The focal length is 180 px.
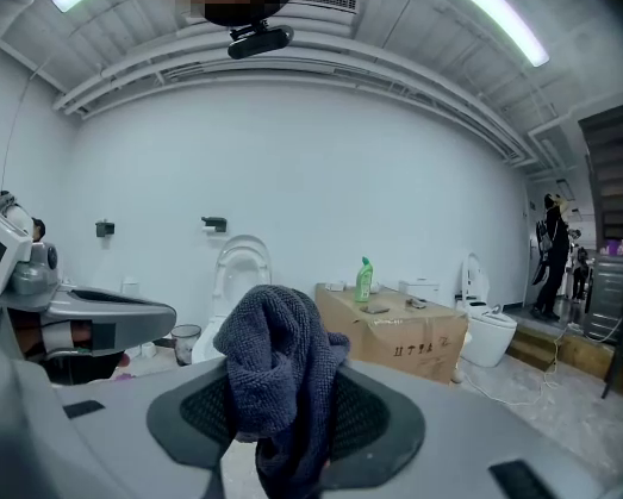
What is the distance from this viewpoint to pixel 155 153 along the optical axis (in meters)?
1.12

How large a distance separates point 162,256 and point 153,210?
0.40 meters

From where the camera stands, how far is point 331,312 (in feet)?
2.96

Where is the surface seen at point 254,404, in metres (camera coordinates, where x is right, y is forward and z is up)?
(-0.025, 0.065, -0.073)

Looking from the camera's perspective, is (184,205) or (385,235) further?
(385,235)

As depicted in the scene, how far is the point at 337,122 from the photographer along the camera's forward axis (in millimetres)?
1420

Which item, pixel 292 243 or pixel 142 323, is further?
pixel 292 243

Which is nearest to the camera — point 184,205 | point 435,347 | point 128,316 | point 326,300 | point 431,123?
point 128,316

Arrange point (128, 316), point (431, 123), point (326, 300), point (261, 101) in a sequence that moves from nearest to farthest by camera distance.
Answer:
1. point (128, 316)
2. point (326, 300)
3. point (261, 101)
4. point (431, 123)

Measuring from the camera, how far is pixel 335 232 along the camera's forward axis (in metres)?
1.37

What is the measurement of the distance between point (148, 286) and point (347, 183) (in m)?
1.81

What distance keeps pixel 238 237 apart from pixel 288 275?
1.520 ft

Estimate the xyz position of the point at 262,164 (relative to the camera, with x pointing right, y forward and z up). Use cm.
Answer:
(-35.9, 129.1, 65.5)

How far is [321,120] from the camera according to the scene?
1.39 m

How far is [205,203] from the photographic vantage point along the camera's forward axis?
1203 mm

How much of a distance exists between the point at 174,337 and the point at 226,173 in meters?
1.28

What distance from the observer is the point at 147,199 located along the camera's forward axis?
3.626 ft

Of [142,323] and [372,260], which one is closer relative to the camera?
[142,323]

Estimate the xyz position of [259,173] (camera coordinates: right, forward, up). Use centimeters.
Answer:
(-38.4, 128.4, 58.6)

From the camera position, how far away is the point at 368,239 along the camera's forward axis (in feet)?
4.66

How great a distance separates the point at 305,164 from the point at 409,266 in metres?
1.19

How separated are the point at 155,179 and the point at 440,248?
8.473 feet

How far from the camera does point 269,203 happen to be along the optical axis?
4.238 feet
